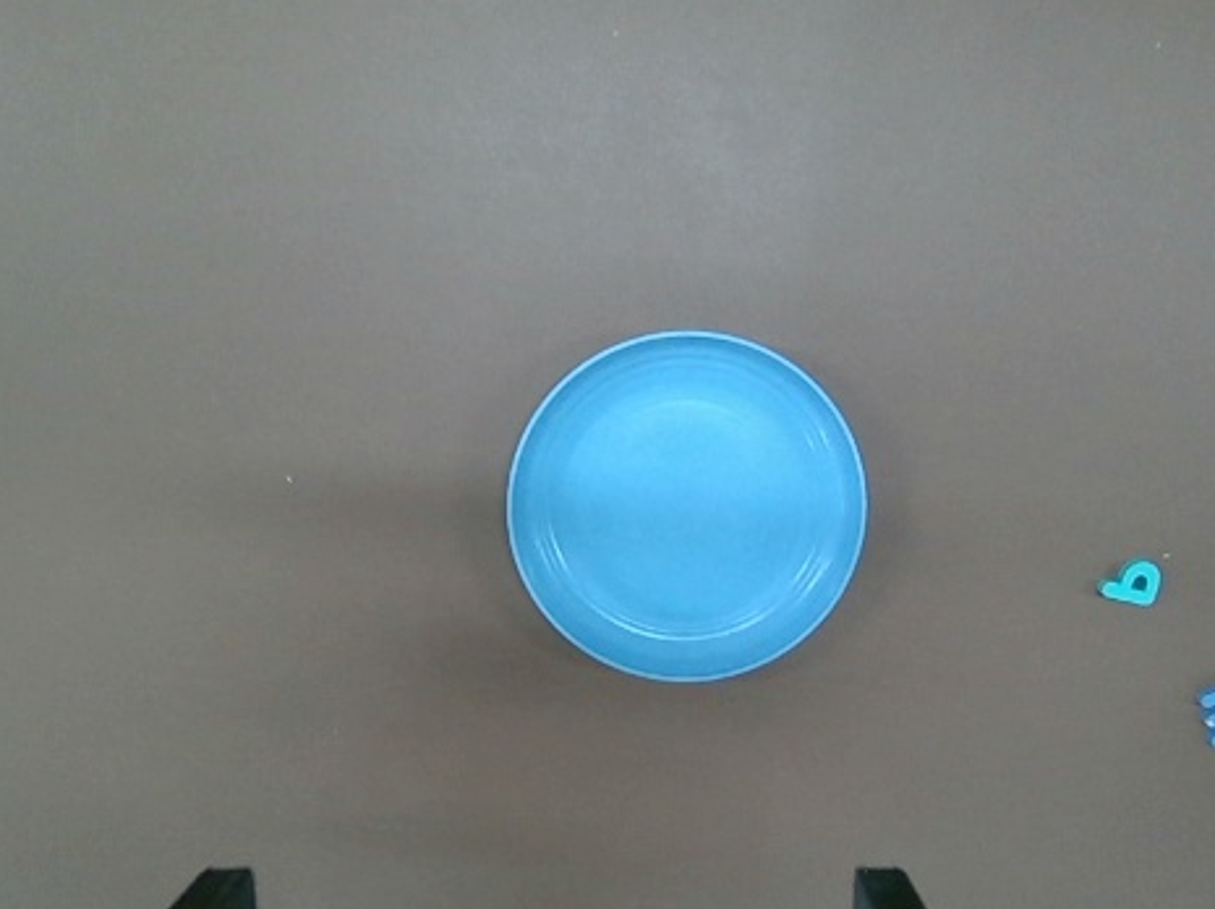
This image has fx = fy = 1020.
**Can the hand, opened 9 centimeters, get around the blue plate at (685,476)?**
No.

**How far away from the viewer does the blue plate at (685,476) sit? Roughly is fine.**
22 inches.

